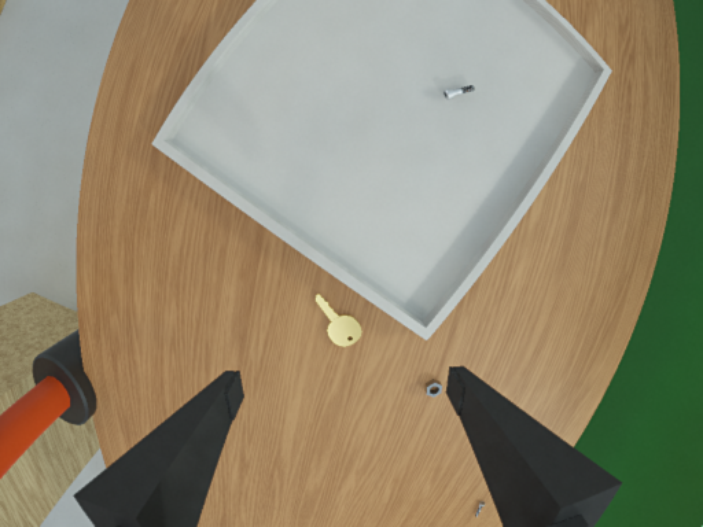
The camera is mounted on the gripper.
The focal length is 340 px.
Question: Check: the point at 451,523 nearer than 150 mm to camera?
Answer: nope

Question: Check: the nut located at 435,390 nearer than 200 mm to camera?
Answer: nope

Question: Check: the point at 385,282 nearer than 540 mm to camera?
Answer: yep

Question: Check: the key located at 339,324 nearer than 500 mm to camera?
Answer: yep

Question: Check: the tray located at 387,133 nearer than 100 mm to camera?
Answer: nope

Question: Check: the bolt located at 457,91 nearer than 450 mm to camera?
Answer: yep

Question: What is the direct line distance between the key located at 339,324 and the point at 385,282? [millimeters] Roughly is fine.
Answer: 46 mm

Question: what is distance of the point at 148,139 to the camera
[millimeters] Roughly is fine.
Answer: 213 mm

